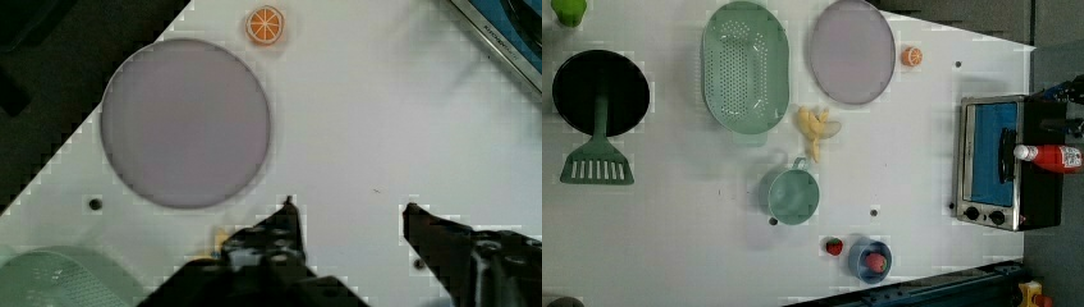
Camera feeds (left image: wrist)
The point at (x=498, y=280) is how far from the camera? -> ~0.111 meters
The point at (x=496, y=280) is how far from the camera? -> ~0.113 meters
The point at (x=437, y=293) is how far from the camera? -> ~0.546 meters
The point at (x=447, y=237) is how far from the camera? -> ~0.144 meters
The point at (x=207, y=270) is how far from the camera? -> ~0.102 meters
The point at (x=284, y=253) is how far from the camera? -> ~0.113 meters
